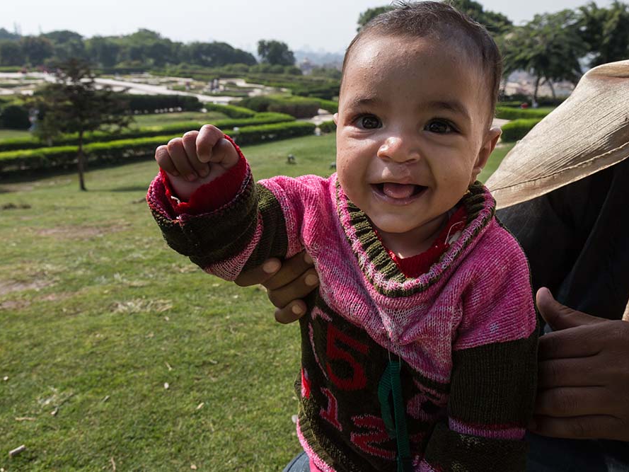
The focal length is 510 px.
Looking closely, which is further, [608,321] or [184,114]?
[184,114]

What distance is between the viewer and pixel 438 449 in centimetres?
120

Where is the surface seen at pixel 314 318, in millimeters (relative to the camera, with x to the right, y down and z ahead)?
(0, 241, 1505)

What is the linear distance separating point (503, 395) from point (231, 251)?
732mm

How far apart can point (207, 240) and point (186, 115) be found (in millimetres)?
35288

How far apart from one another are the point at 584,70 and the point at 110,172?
3500 cm

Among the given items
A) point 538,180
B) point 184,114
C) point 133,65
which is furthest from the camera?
point 133,65

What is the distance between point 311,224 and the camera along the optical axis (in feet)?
4.67

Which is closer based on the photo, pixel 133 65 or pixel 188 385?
pixel 188 385

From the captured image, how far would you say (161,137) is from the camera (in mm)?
23726

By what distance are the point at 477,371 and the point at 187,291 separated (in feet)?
19.5

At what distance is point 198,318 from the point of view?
5.95 m

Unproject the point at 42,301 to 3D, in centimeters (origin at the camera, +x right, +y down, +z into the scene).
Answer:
(-340, 81, 650)

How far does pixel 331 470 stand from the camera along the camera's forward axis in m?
1.45

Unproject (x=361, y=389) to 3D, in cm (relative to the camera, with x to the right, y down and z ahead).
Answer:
(13, 41, 136)

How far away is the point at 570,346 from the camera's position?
4.07 feet

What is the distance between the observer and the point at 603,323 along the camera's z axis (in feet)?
4.06

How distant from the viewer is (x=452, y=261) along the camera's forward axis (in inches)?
47.1

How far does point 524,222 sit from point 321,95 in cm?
3989

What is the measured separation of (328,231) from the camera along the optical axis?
1437mm

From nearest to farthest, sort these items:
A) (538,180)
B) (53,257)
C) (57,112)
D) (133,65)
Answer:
1. (538,180)
2. (53,257)
3. (57,112)
4. (133,65)

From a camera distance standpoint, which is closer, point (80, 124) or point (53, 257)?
point (53, 257)

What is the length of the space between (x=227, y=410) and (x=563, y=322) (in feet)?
11.4
